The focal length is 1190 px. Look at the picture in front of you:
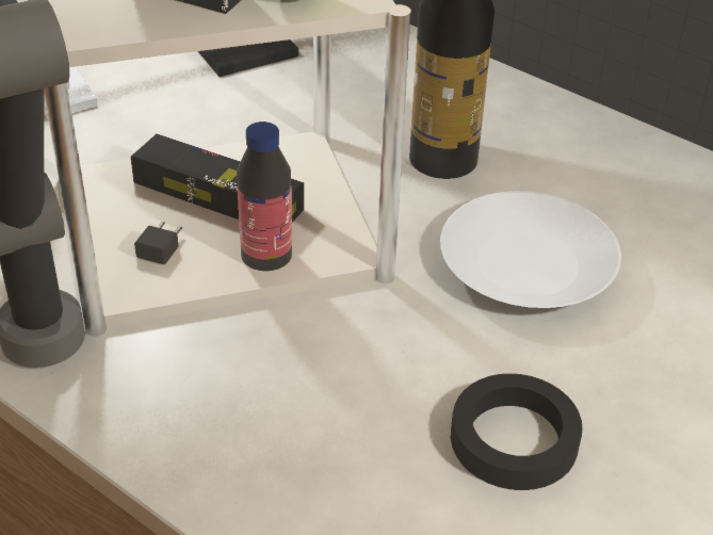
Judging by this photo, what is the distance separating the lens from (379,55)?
4.828 feet

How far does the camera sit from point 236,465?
0.982 metres

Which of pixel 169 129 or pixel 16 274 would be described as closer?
pixel 16 274

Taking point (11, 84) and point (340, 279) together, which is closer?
point (11, 84)

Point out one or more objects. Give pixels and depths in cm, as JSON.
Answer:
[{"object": "bottle", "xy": [264, 200], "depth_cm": 108.7}, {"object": "plate", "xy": [531, 249], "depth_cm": 119.2}, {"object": "box", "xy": [196, 176], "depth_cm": 119.6}]

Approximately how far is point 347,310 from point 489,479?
0.235 metres

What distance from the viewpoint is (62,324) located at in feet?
3.452

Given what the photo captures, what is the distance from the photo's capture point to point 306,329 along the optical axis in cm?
110.4

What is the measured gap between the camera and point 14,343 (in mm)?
1039

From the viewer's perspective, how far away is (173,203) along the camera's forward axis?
4.000 feet

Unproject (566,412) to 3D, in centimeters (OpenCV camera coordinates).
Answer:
(17.7, 12.3, 100.2)

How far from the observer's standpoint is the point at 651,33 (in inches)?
51.49

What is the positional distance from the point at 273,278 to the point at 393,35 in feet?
0.917

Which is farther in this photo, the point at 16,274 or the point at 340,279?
the point at 340,279

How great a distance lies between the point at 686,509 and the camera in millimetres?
958

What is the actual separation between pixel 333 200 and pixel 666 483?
17.68 inches

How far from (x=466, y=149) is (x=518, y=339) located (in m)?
0.255

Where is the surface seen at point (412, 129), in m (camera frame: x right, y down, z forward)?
(0.061, -0.148, 1.276)
